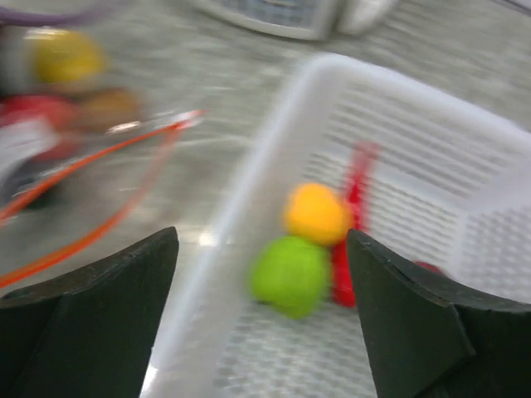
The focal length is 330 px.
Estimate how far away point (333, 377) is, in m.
0.30
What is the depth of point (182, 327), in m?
0.21
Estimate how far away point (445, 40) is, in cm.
46.2
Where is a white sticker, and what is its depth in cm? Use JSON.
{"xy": [26, 138], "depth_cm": 26.5}
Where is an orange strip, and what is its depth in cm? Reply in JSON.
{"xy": [172, 132], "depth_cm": 37.1}
